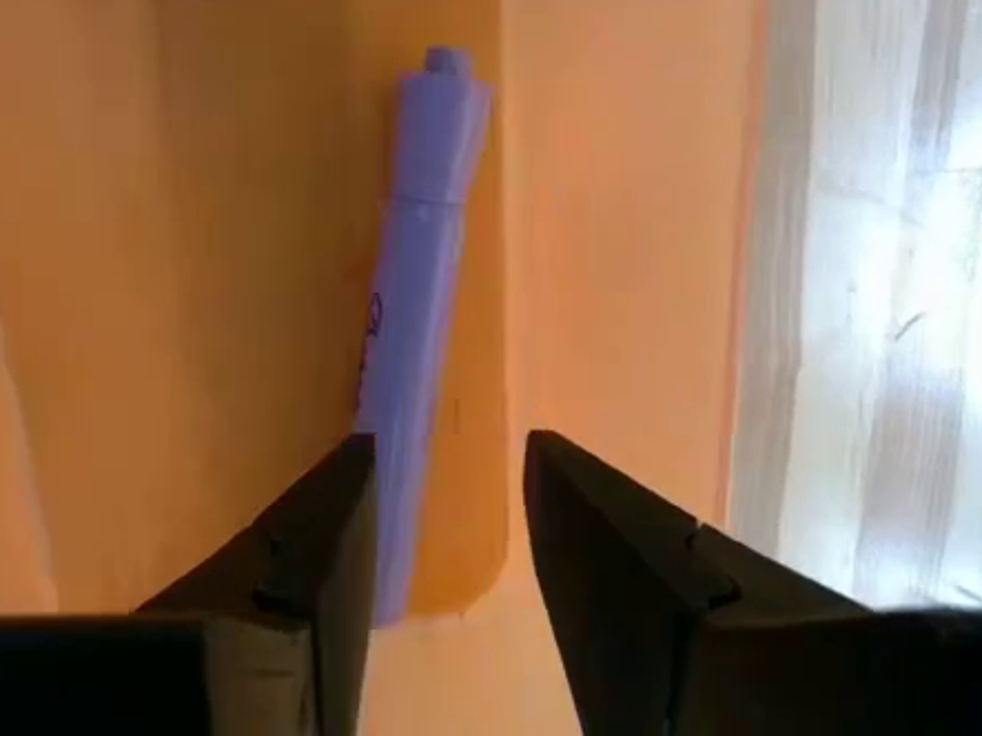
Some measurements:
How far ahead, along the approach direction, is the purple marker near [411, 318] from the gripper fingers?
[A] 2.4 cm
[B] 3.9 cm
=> B
